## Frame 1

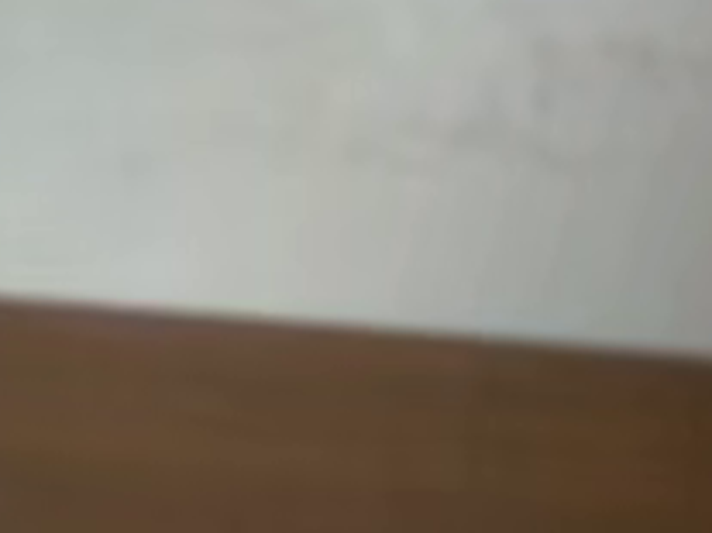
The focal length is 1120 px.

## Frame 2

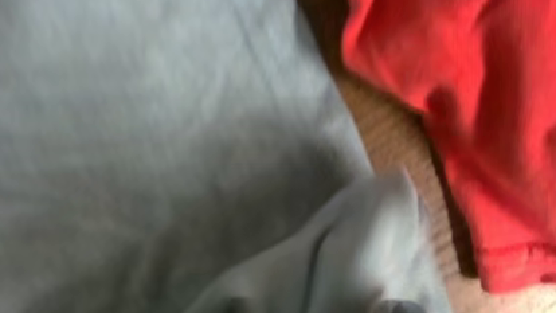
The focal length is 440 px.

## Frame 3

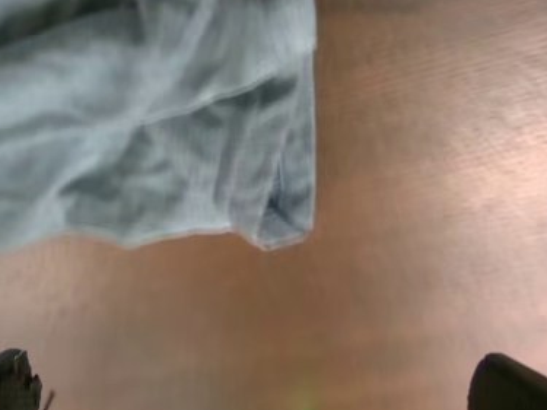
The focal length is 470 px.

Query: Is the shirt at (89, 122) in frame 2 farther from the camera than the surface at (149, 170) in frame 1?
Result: No.
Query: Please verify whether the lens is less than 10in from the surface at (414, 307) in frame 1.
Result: No.
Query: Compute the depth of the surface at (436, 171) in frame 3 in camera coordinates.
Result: 8.4in.
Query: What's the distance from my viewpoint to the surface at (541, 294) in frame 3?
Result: 10.2in.
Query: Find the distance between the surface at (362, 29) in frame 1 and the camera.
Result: 24.7in.
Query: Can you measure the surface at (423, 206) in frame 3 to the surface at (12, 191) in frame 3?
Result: 7.7in.
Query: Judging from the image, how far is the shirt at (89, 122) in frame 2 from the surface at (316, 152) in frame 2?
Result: 2.9in.
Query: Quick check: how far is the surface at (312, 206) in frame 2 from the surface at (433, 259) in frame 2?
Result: 1.8in.
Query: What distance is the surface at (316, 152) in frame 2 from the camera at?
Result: 5.7in.
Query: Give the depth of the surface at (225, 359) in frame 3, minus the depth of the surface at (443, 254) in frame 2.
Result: 6.0in.
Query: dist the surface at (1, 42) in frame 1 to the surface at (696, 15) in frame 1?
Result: 15.0in.
